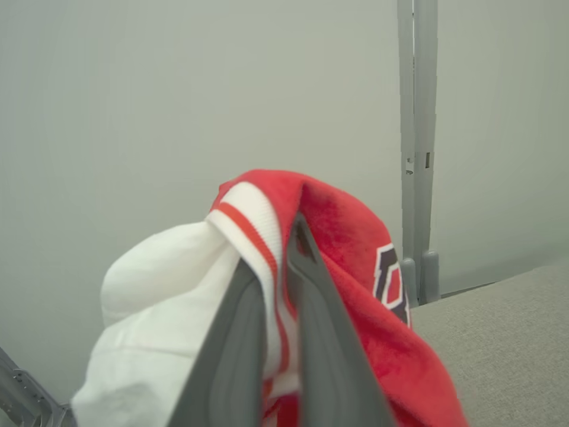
Q1. Relative to point (195, 165), how far back does point (504, 201) sit in inches?
A1. 6.3 inches

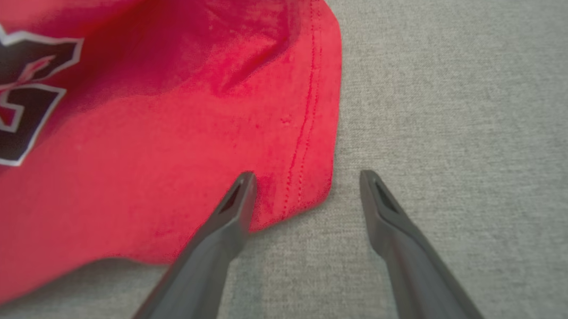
Q2. Relative to point (378, 252), how far back does point (135, 238) sit in inches?
A2. 0.9 inches

